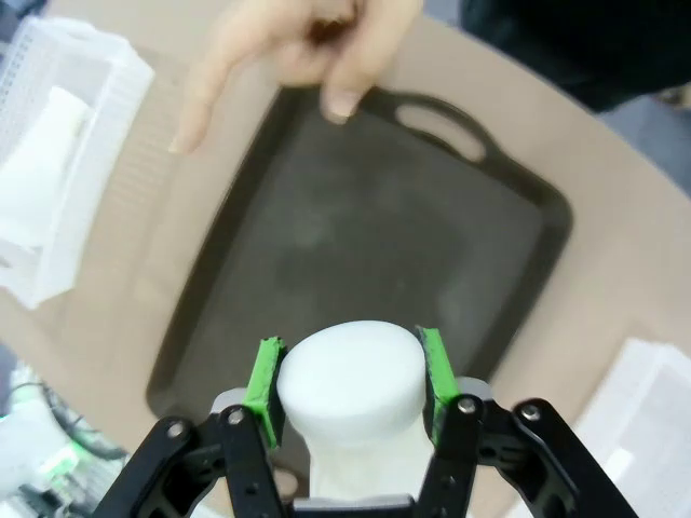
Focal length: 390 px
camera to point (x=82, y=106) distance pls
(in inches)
13.0
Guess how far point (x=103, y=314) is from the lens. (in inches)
15.2
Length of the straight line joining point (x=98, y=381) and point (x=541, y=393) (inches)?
19.9
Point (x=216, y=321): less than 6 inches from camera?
nope
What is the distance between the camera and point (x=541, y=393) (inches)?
14.0
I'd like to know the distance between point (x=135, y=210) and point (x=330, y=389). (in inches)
13.3
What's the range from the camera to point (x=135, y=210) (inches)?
14.5
